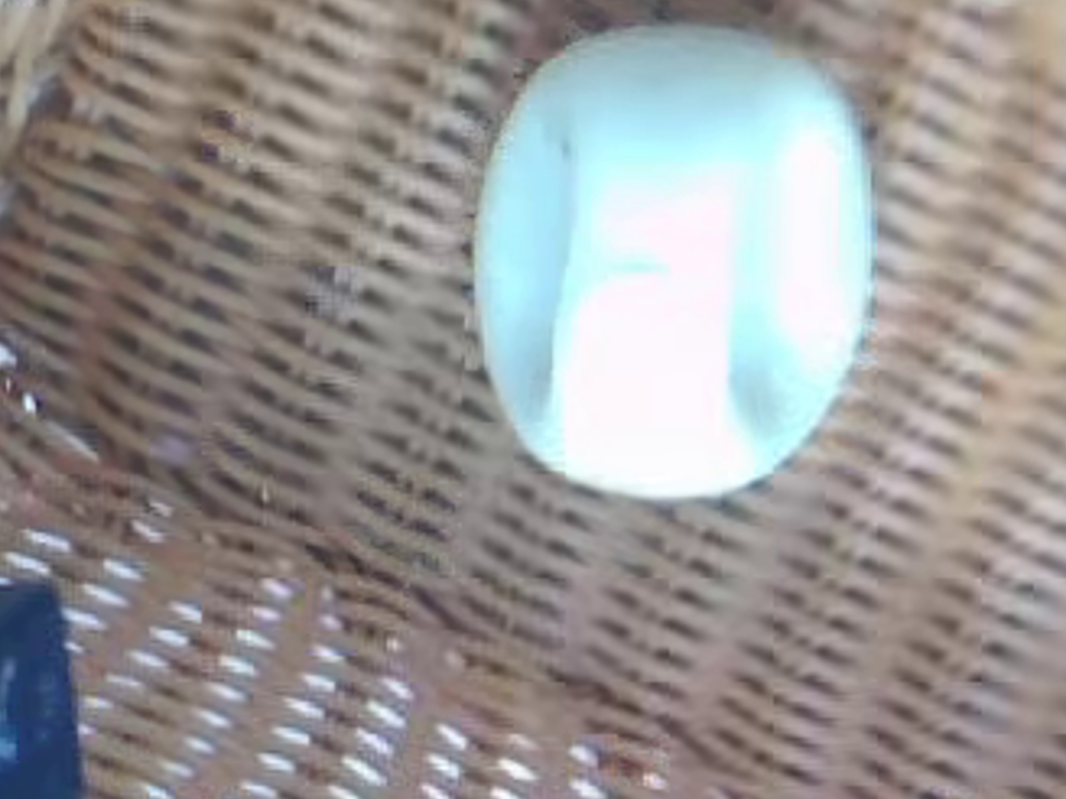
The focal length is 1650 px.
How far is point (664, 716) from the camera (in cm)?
25.9
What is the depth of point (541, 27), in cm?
23.8
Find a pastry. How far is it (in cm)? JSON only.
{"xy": [671, 310], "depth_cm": 20.6}
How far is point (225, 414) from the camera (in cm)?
25.5
